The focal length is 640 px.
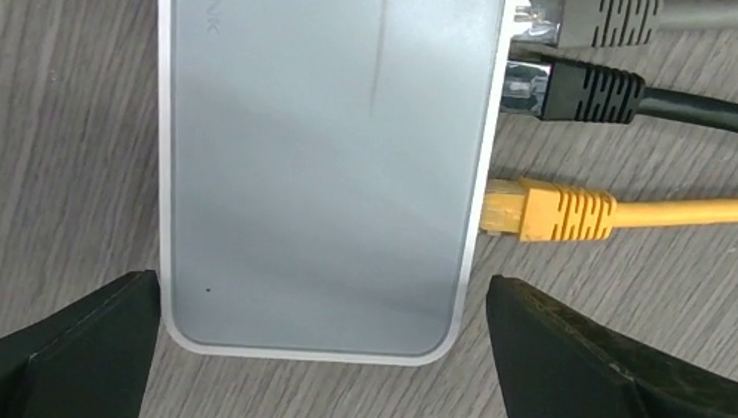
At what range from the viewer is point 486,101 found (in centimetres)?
13.1

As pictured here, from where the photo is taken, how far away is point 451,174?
135 millimetres

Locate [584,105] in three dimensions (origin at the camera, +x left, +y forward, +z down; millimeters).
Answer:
(-47, 142, -22)

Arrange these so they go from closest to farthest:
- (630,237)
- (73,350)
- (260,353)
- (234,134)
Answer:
(73,350) < (234,134) < (260,353) < (630,237)

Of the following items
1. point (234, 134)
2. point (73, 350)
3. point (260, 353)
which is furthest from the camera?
point (260, 353)

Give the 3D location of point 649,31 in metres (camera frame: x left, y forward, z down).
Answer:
(-0.060, 0.139, -0.038)

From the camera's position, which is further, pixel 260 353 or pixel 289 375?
pixel 289 375

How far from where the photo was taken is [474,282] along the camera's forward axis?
172mm

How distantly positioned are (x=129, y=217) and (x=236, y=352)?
1.72 inches

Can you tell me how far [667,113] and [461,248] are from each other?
5.9 cm

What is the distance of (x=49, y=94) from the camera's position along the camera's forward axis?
146mm

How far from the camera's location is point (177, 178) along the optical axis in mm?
132

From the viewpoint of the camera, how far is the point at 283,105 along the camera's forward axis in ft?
0.419

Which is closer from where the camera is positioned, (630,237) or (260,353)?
(260,353)

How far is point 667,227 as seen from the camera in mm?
171

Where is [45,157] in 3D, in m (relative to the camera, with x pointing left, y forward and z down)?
(0.079, 0.151, -0.012)

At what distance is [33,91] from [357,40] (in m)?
0.079

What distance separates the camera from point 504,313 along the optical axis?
13.9 centimetres

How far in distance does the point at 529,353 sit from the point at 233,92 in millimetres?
76

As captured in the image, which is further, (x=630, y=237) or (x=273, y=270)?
(x=630, y=237)

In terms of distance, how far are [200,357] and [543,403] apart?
9.8 centimetres

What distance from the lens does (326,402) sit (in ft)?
0.597

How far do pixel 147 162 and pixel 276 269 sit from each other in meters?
0.044
